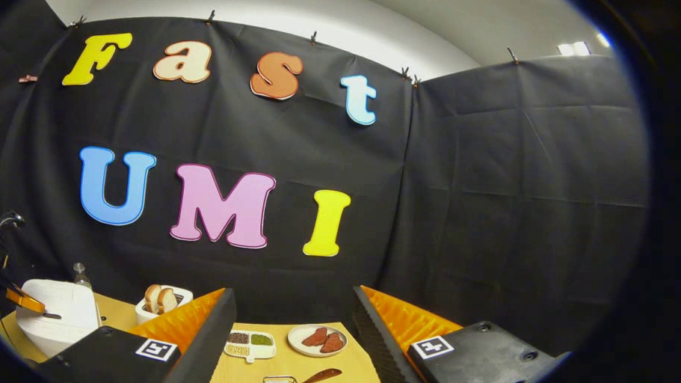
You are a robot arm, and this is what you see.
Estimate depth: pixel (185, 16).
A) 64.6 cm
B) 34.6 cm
A) 64.6 cm
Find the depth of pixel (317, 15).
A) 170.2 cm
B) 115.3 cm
B) 115.3 cm
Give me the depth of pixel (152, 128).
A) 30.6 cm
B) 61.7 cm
B) 61.7 cm
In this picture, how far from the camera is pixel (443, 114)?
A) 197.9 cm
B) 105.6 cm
B) 105.6 cm
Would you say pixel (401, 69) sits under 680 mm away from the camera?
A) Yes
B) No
B) No
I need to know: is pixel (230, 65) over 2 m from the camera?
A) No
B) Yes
A) No
